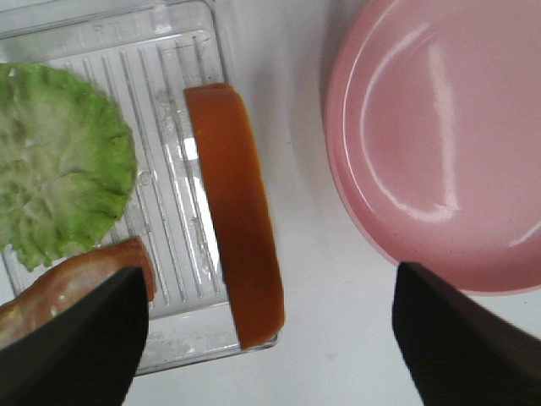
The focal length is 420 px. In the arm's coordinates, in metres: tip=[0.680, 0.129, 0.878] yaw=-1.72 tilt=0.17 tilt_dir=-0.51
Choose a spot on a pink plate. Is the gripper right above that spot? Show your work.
Pink plate: pixel (434, 95)
Going straight down, the gripper lands at: (265, 273)
Error right in the image ≈ 0.111 m
Error up in the image ≈ 0.059 m
Image right, in the arm's axes = (cos(yaw), sin(yaw)) = (cos(-1.72), sin(-1.72)) = (-0.149, -0.989)
Image up, in the arm's axes = (-sin(yaw), cos(yaw)) = (0.989, -0.149)
Move = error right × image right + error up × image up = 0.111 × (-0.149, -0.989) + 0.059 × (0.989, -0.149) = (0.042, -0.119) m
New position = tip + move = (0.680, 0.129) + (0.042, -0.119) = (0.722, 0.010) m
Length of the move = √(0.042² + (-0.119)²) = 0.126 m
Lined up (within 0.02 m)? 0.126 ≥ 0.02, so no
